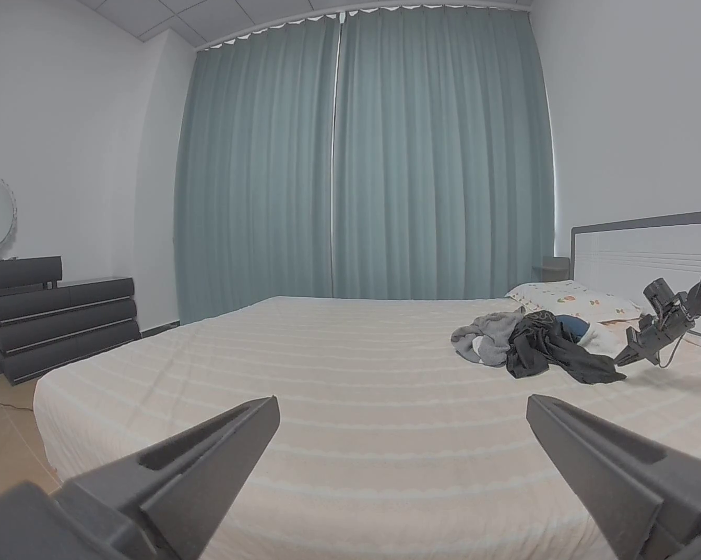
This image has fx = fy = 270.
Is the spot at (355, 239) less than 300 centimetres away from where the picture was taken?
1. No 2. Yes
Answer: 2.
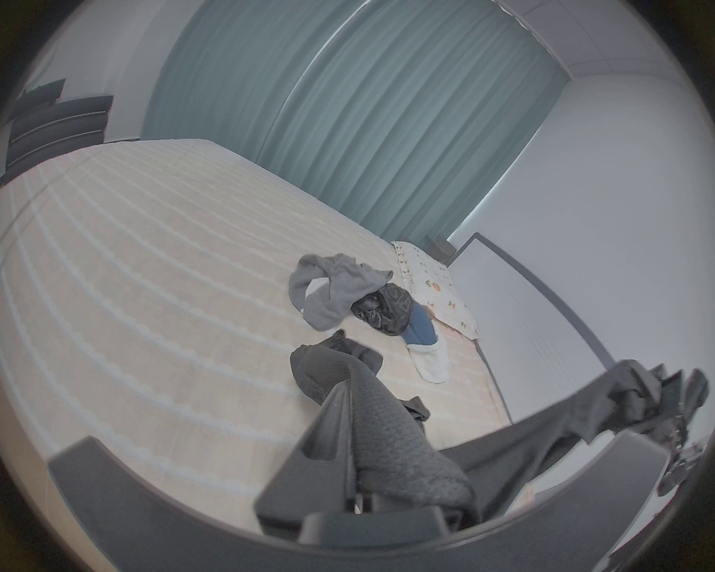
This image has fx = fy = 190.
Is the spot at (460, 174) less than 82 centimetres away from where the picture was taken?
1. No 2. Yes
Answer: 1.
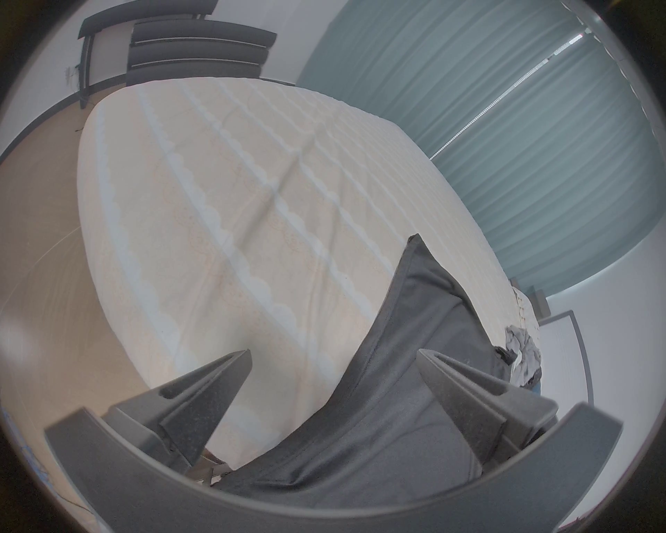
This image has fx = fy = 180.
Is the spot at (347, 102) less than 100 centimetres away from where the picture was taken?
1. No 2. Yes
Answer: 1.
